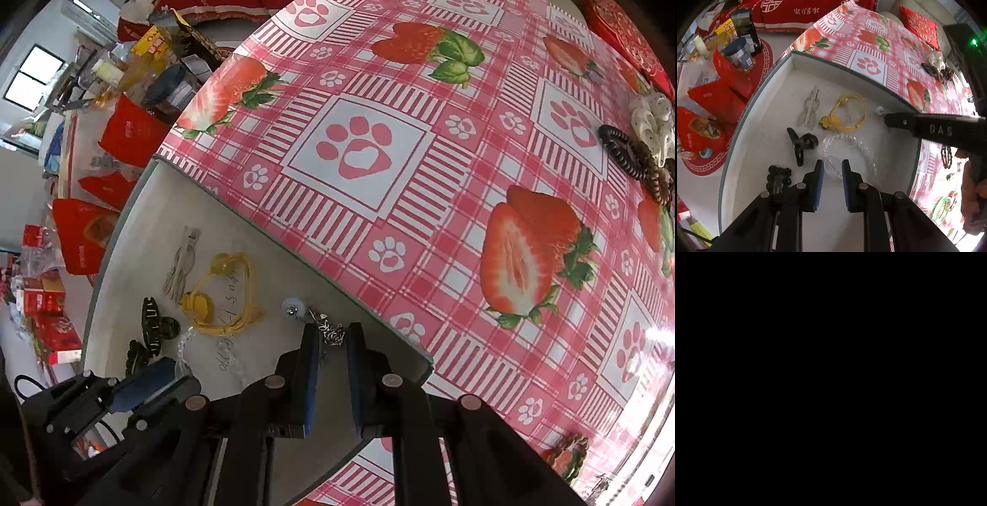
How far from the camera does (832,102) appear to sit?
0.15 meters

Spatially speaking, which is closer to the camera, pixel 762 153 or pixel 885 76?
pixel 762 153

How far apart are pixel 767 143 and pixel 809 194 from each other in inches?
3.38

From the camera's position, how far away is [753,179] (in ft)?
0.37

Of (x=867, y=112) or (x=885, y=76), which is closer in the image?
(x=867, y=112)

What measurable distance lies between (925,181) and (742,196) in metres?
0.29

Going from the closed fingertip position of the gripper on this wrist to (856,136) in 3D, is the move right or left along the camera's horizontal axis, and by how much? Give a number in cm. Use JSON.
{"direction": "right", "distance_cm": 2.9}

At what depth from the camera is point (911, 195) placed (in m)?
0.15

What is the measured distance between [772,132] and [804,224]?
0.389 feet

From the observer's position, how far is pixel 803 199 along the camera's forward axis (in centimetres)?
6.7

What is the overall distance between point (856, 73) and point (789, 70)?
3.54 inches

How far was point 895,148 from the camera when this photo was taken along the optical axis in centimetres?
15.2

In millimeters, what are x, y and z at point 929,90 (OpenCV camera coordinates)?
(235, -101, 209)

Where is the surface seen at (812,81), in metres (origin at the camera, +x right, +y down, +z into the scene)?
(-0.029, -0.069, 0.150)

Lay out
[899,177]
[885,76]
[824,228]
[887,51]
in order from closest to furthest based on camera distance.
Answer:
[824,228] < [899,177] < [885,76] < [887,51]

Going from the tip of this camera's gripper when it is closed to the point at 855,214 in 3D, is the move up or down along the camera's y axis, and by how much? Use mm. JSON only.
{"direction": "down", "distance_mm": 67}

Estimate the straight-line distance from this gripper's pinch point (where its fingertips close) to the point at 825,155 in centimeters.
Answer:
1.2

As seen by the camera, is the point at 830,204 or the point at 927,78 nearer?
the point at 830,204

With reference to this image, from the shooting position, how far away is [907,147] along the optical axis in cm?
14.8

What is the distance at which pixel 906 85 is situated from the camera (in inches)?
7.58

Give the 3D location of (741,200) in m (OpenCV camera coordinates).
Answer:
(-0.117, 0.087, 0.101)

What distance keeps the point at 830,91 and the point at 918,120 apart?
4.45 inches

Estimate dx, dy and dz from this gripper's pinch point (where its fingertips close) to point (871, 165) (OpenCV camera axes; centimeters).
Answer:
(4.9, 0.6, 0.9)

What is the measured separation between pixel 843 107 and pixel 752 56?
52.0 cm

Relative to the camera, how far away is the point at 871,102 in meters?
0.16

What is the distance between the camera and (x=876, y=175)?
5.42 inches

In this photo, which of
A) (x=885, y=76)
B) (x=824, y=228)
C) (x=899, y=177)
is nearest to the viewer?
(x=824, y=228)
